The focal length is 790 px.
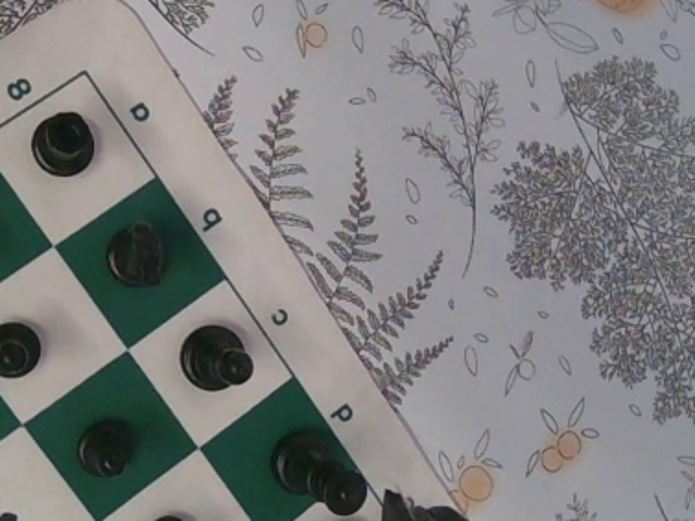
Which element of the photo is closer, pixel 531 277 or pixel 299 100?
pixel 299 100

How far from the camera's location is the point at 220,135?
0.239 meters

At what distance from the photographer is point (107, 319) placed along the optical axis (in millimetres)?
223

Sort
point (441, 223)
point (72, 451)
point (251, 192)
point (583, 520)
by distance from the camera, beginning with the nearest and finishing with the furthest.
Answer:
point (72, 451) < point (251, 192) < point (441, 223) < point (583, 520)

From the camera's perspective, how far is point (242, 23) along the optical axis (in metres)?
0.242

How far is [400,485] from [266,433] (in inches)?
1.93

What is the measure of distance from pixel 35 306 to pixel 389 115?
0.414 ft

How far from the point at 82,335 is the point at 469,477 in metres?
0.136

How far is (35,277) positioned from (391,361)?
0.115m

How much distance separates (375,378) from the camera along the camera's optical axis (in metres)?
0.258

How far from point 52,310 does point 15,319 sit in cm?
1.1

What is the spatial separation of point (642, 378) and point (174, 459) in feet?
0.550

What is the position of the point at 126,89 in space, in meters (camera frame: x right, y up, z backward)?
(-0.065, 0.051, -0.227)

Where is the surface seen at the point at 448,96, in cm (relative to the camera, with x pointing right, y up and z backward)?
(3.1, 5.3, -26.9)

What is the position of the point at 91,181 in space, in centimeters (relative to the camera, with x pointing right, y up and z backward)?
(-7.5, 2.3, -22.2)

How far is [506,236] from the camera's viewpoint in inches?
10.90

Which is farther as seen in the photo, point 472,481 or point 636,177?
point 636,177

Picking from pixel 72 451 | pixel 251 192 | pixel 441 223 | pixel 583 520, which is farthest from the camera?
pixel 583 520

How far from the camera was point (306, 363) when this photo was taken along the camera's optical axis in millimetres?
248

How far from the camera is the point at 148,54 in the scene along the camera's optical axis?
0.230m

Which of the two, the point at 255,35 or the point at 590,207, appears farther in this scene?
the point at 590,207

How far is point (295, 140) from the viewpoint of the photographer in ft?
0.815

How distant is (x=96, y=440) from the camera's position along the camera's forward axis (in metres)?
0.216
